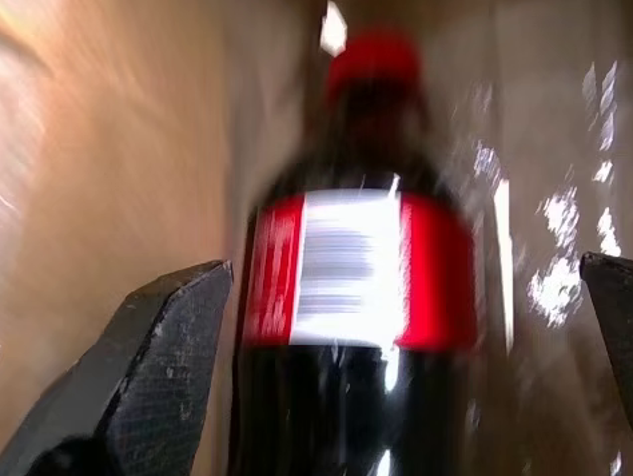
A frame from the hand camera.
> Depth check: which is nearer the camera, the cola bottle at [357, 309] or the surface at [526, 166]?
cola bottle at [357, 309]
> Please determine whether the surface at [182, 389] is closer to the camera than the surface at [630, 62].
yes
> whats closer to the camera the surface at [115, 464] or the surface at [273, 62]
surface at [115, 464]
